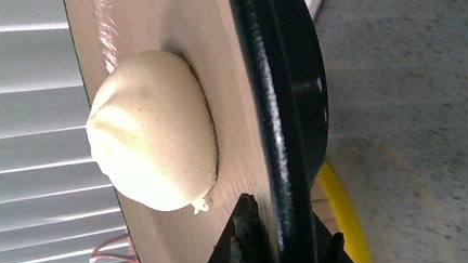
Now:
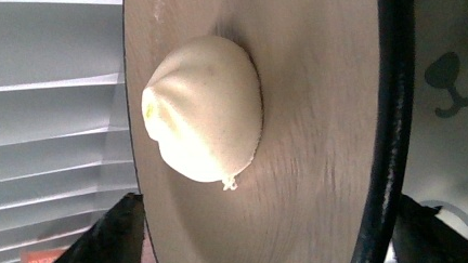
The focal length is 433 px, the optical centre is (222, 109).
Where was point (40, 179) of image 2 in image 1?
hidden
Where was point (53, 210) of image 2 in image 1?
hidden
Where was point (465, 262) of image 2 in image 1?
on the gripper
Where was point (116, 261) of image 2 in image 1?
on the gripper
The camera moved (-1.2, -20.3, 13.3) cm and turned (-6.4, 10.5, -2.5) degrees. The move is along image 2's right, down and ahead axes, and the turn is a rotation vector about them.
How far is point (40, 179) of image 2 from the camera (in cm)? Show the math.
In image 1: hidden, so can't triangulate
Depth by eye: about 82.3 cm
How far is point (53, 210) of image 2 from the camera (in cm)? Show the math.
In image 1: hidden, so can't triangulate
Depth by eye: about 97.6 cm
